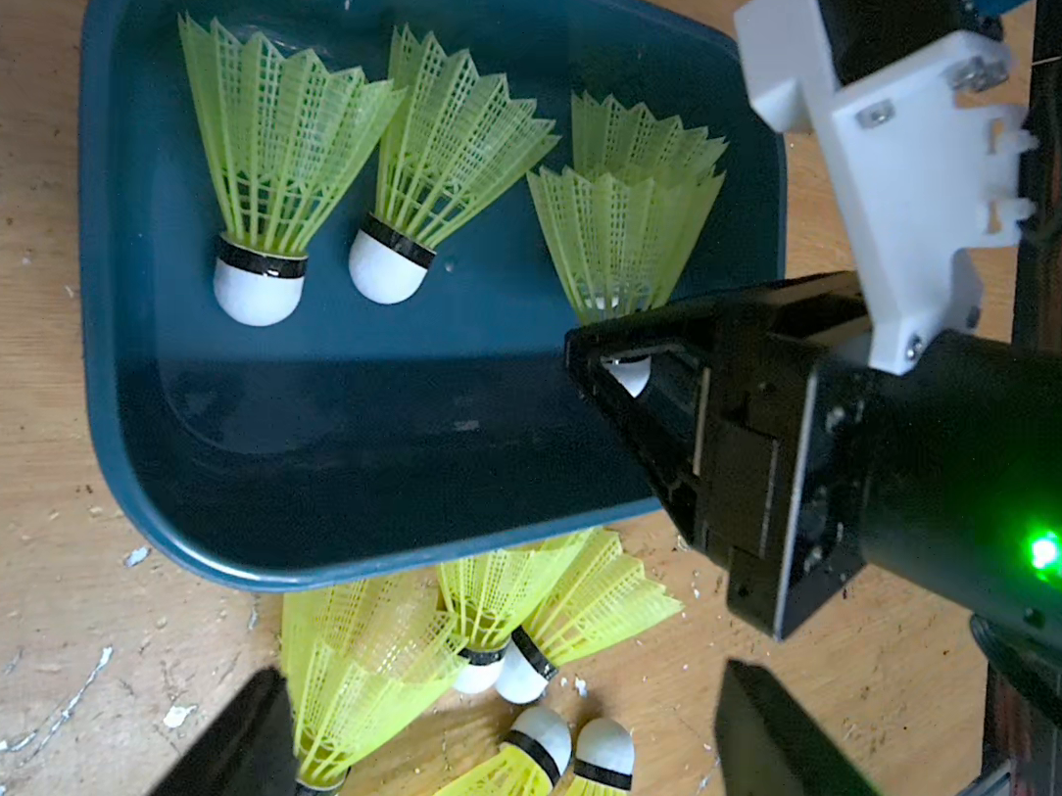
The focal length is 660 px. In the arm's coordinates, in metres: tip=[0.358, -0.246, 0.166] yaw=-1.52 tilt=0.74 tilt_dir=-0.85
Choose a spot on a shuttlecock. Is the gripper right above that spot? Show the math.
Shuttlecock: pixel (293, 124)
Where the gripper would land: (224, 472)
Gap right in the picture ≈ 0.008 m
Gap up in the picture ≈ 0.098 m
Picture right, in the arm's axes = (cos(yaw), sin(yaw)) = (cos(-1.52), sin(-1.52)) = (0.051, -0.999)
Picture up, in the arm's axes = (-sin(yaw), cos(yaw)) = (0.999, 0.051)
Move = gap right × picture right + gap up × picture up = 0.008 × (0.051, -0.999) + 0.098 × (0.999, 0.051) = (0.098, -0.003) m
Target = tip + move = (0.358, -0.246) + (0.098, -0.003) = (0.456, -0.249) m
Distance to move = √(0.098² + (-0.003)²) = 0.098 m
Lined up (within 0.02 m)? 0.098 ≥ 0.02, so no
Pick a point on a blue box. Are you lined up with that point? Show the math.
Blue box: pixel (365, 438)
Where the gripper would land: (224, 472)
Gap right in the picture ≈ 0.050 m
Gap up in the picture ≈ 0.004 m
Picture right, in the arm's axes = (cos(yaw), sin(yaw)) = (cos(-1.52), sin(-1.52)) = (0.051, -0.999)
Picture up, in the arm's axes = (-sin(yaw), cos(yaw)) = (0.999, 0.051)
Move = gap right × picture right + gap up × picture up = 0.050 × (0.051, -0.999) + 0.004 × (0.999, 0.051) = (0.007, -0.050) m
Target = tip + move = (0.358, -0.246) + (0.007, -0.050) = (0.365, -0.296) m
Distance to move = √(0.007² + (-0.050)²) = 0.050 m
Lined up (within 0.02 m)? 0.050 ≥ 0.02, so no
